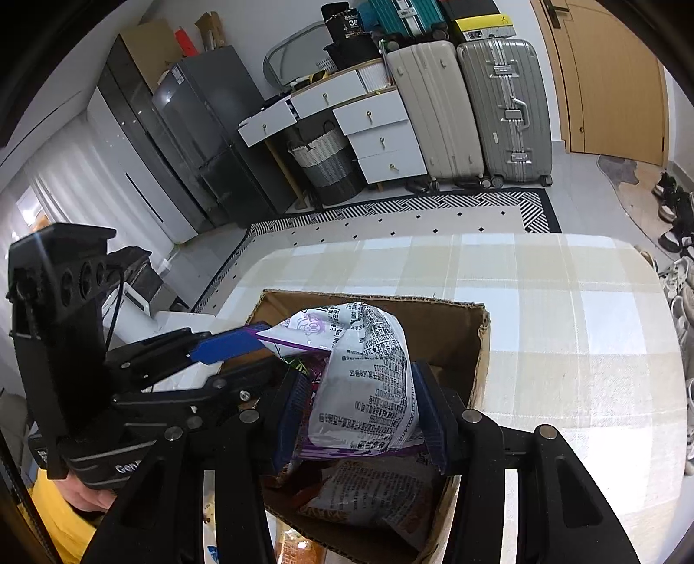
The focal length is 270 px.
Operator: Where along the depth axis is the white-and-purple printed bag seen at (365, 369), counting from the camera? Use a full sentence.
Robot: The camera sees the white-and-purple printed bag seen at (365, 369) at a depth of 10 cm.
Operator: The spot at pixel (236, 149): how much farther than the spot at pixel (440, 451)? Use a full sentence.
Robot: From the viewpoint, the spot at pixel (236, 149) is farther than the spot at pixel (440, 451) by approximately 137 cm.
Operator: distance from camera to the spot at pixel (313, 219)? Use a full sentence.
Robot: Looking through the camera, the spot at pixel (313, 219) is about 171 cm away.
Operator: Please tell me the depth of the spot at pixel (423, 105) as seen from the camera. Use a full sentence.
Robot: The distance between the camera and the spot at pixel (423, 105) comes out to 102 cm.
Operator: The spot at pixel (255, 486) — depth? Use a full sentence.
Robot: The range from the camera to the spot at pixel (255, 486) is 5 cm.
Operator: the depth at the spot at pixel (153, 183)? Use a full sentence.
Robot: In camera coordinates, the spot at pixel (153, 183) has a depth of 205 cm.
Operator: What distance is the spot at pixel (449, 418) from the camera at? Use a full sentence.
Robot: From the viewpoint of this photo, the spot at pixel (449, 418) is 8 cm away.
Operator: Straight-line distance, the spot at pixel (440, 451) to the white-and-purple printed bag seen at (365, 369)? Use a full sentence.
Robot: As the crow flies, the spot at pixel (440, 451) to the white-and-purple printed bag seen at (365, 369) is 4 cm.
